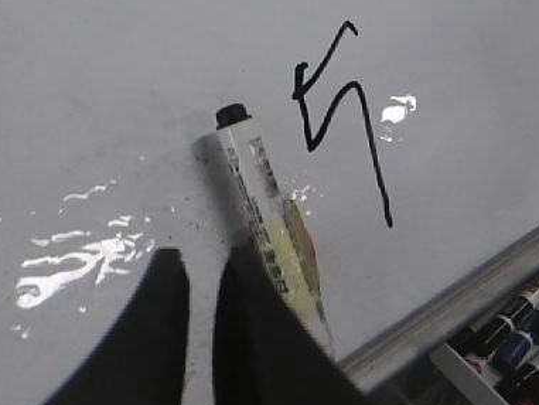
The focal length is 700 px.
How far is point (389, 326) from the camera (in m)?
0.334
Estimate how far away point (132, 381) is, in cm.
7.4
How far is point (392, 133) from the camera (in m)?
0.360
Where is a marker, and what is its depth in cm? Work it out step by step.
Location: (282, 238)
Opposite edges: (225, 108), (331, 354)
Size in pixels = √((331 − 225)² + (354 − 108)²) = 268 px
Real size ≈ 11.8 cm
Distance from the camera = focal length × real size / size in pixels = 700 × 11.8 / 268 = 30.8 cm
